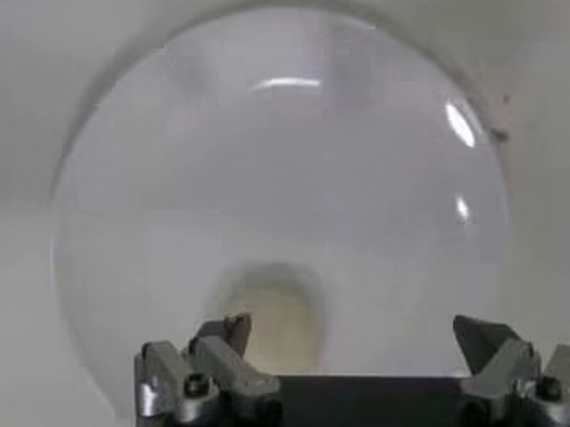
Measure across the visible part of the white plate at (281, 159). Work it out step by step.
Real size: about 32.7 cm
Opposite edges: (57, 227), (500, 172)
Size in pixels = sqrt((500 - 57)^2 + (227 - 172)^2) = 446 px
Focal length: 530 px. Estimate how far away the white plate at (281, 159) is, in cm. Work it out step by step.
Depth = focal length * real size / size in pixels = 530 * 32.7 / 446 = 38.9 cm
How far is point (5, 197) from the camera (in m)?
0.353
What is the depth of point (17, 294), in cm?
35.7
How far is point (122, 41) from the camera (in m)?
0.366
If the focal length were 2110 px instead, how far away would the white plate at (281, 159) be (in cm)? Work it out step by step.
Depth = focal length * real size / size in pixels = 2110 * 32.7 / 446 = 154.7 cm
